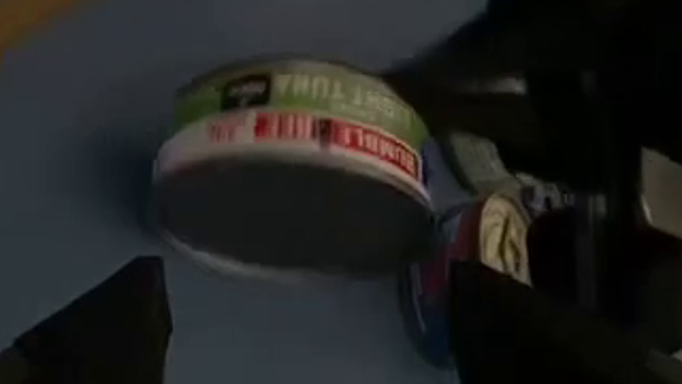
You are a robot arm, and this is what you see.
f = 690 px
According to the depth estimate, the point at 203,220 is 20.9 centimeters from the camera.
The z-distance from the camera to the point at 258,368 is 25.6 centimeters.
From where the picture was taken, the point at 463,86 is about 22.1 centimeters away.
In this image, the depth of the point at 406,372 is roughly 33.6 centimeters.
